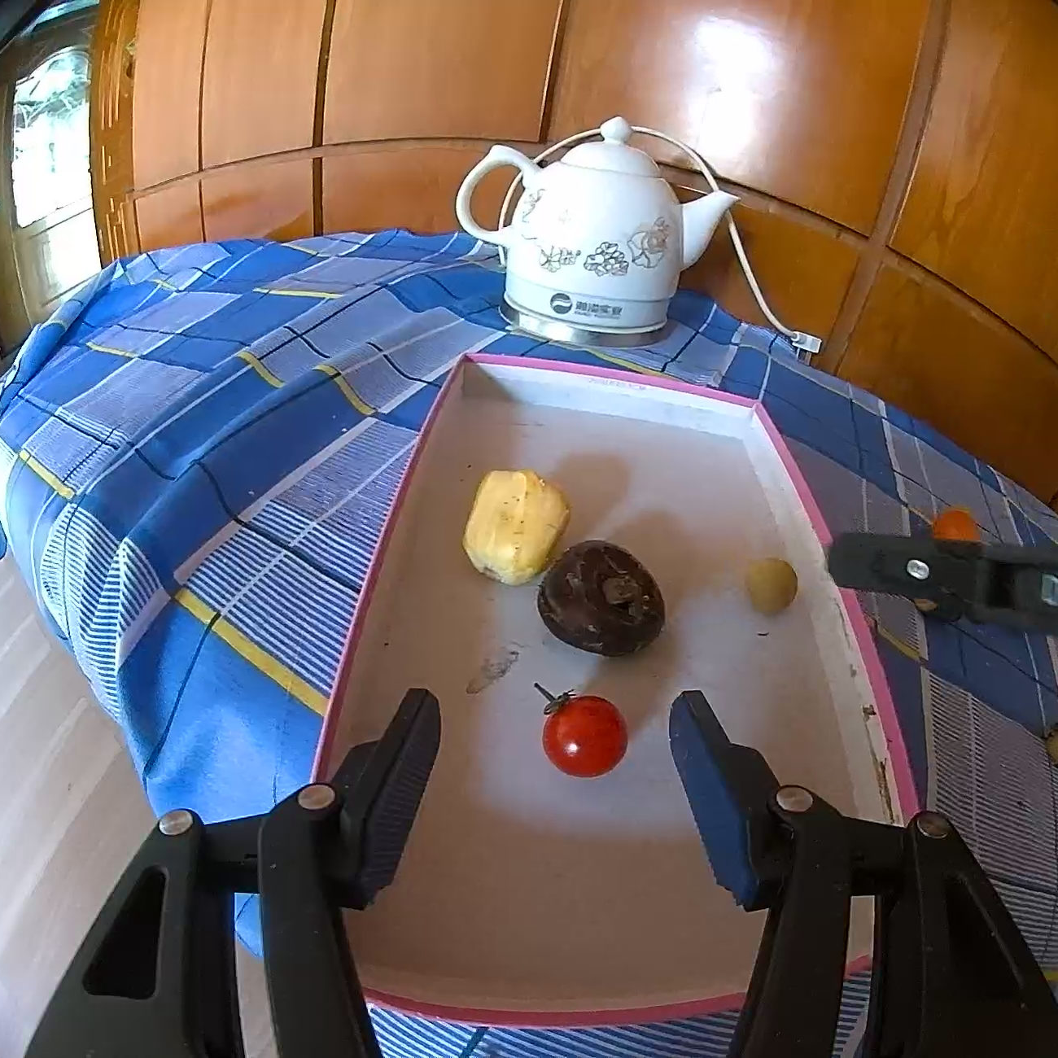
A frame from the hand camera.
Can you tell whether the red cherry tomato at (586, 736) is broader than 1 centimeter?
Yes
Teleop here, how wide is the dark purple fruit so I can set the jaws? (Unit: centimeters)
About 4.3 centimeters
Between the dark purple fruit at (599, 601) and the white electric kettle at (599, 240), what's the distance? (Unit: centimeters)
About 29.3 centimeters
